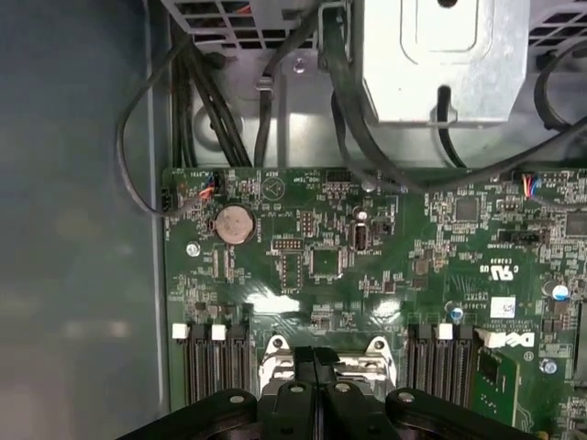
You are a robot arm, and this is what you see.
i need the depth for the point at column 326, row 254
Give it in inches. Leave out the unit.
7.7
Estimate depth: the point at column 319, row 418. Give it in inches. Leave out the unit.
4.4
If I'm looking through this camera, how far away is the point at column 145, row 175 (inches)? Leave out the unit.
7.1
How far from the camera would you say the point at column 362, row 271 is (inches)? Leave out the unit.
7.8
Estimate how far from the lens the point at column 127, row 304 is. Give it in inches. Leave out the unit.
6.5
